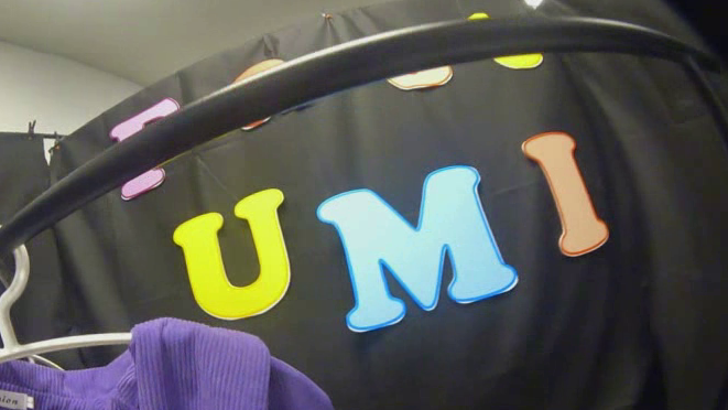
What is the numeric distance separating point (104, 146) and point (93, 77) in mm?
2041

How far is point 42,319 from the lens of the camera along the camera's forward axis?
0.706 meters

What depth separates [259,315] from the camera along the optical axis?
76.5 centimetres

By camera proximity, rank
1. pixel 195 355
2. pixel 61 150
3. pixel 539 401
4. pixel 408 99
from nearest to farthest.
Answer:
1. pixel 195 355
2. pixel 539 401
3. pixel 408 99
4. pixel 61 150

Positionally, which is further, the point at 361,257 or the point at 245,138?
the point at 245,138

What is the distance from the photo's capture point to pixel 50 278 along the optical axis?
814 mm

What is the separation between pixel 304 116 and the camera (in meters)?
0.935

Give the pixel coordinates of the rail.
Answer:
(328, 81)

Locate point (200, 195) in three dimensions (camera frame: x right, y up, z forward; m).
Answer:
(-0.451, 0.043, 0.923)

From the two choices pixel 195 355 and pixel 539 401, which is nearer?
pixel 195 355

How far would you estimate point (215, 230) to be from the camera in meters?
0.873

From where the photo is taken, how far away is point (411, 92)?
890 millimetres

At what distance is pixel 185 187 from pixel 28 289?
671mm

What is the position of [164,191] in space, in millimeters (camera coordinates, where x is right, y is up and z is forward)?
(-588, 70, 947)

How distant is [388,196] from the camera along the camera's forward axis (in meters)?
0.810

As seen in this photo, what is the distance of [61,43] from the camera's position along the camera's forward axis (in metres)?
1.700

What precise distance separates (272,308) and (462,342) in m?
0.444

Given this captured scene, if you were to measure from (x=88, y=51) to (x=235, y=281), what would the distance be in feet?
9.166
